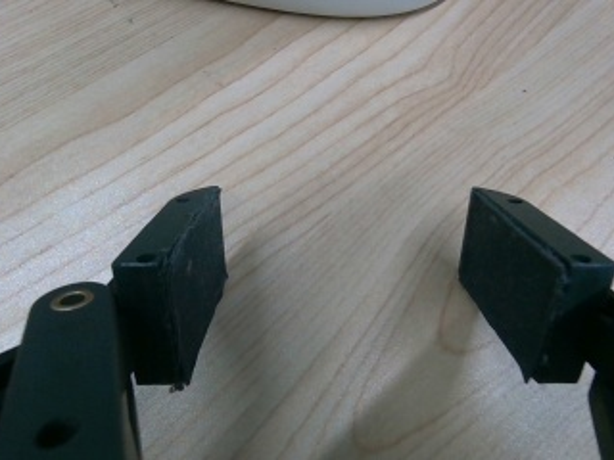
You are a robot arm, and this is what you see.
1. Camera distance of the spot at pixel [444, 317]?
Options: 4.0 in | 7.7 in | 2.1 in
4.0 in
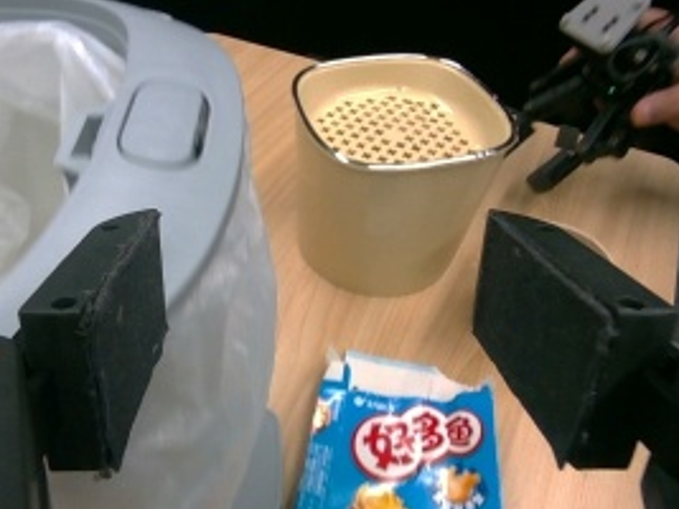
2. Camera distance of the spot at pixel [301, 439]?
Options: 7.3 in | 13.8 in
13.8 in
